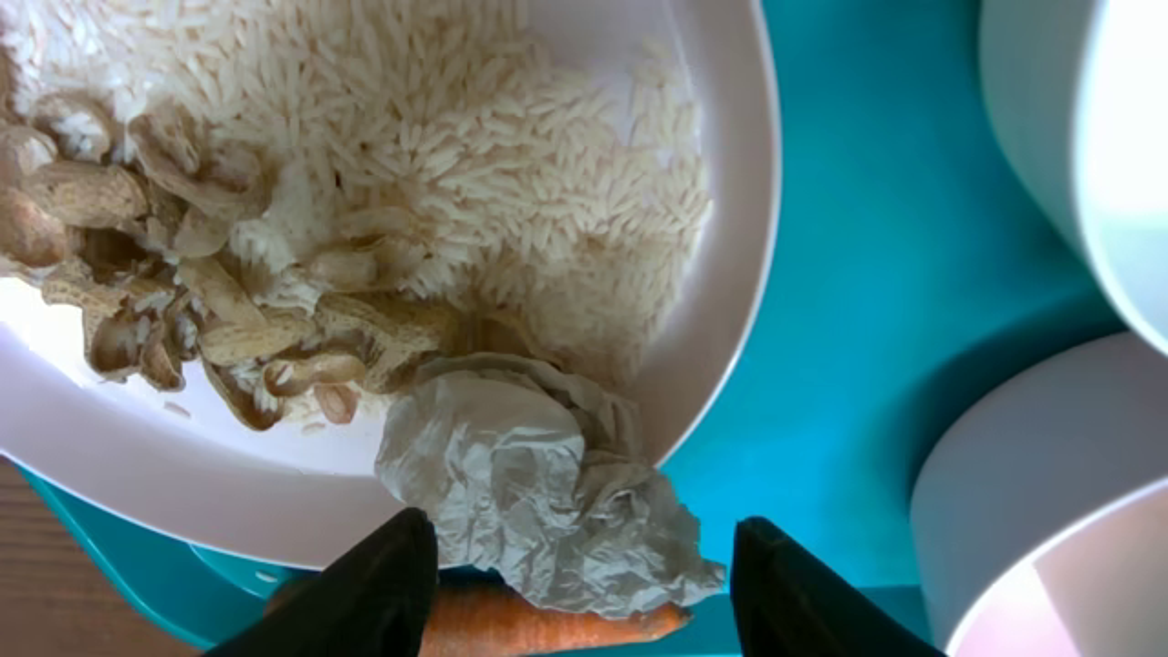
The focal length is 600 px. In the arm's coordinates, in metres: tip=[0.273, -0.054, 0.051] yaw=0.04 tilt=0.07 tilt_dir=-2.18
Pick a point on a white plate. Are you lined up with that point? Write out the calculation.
White plate: at (274, 495)
Where the gripper would land: (585, 459)
Error right in the picture: about -0.084 m
Error up in the picture: about -0.040 m
Picture right, in the arm's axes = (cos(yaw), sin(yaw)) = (cos(0.04), sin(0.04)) = (0.999, 0.040)
Picture up, in the arm's axes = (-sin(yaw), cos(yaw)) = (-0.040, 0.999)
Move = error right * picture right + error up * picture up = -0.084 * (0.999, 0.040) + (-0.040) * (-0.040, 0.999) = (-0.082, -0.043) m
Target = tip + move = (0.273, -0.054) + (-0.082, -0.043) = (0.191, -0.097) m
Distance to move = sqrt((-0.082)^2 + (-0.043)^2) = 0.093 m
Lined up (within 0.02 m)? 0.093 >= 0.02, so no
